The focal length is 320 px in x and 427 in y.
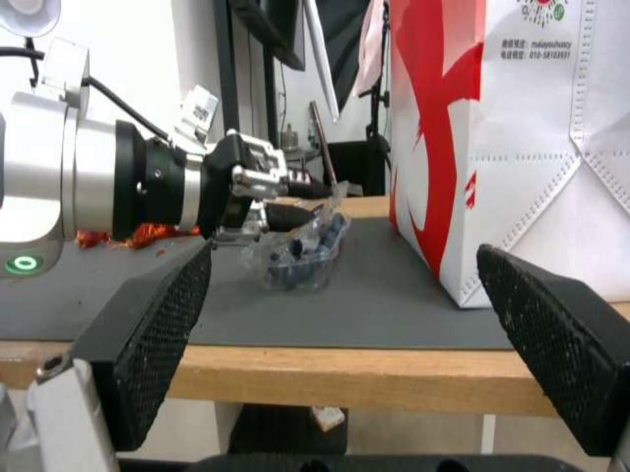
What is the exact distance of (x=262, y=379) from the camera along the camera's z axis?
22.4 centimetres

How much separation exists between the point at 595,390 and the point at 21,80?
1.282 meters

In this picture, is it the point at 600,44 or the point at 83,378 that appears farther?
the point at 600,44

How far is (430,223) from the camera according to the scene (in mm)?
321

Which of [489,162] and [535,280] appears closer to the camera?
[535,280]

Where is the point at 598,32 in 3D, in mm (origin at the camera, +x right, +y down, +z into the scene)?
(214, -117, 239)

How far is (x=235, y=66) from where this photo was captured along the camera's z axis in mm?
1007

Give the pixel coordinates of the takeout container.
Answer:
(302, 258)

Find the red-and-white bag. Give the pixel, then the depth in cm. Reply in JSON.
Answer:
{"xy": [512, 131], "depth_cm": 24.6}

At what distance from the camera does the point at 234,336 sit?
0.856 ft

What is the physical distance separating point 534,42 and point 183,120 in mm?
288

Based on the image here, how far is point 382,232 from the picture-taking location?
51.8 cm

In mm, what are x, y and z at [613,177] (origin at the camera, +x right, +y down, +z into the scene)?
(240, -37, 254)

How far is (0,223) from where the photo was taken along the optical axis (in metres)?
0.188

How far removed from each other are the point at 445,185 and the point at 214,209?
0.208 meters

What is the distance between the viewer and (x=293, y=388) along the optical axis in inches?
8.69

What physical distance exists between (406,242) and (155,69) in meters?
0.787

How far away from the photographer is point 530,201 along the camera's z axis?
254mm

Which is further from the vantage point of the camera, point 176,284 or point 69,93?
point 69,93
